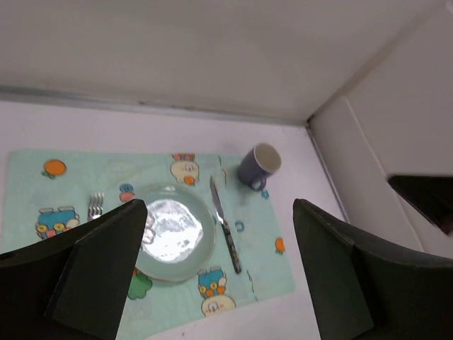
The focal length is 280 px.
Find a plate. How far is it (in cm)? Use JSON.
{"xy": [178, 241], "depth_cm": 56.9}
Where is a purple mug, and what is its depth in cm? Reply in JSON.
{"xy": [262, 162], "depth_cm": 67.6}
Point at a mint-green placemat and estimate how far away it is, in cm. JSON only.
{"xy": [49, 183], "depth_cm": 50.2}
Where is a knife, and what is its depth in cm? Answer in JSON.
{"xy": [221, 216], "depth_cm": 64.7}
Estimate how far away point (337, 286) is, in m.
0.090
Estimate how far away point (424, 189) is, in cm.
33.2
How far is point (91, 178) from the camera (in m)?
0.543
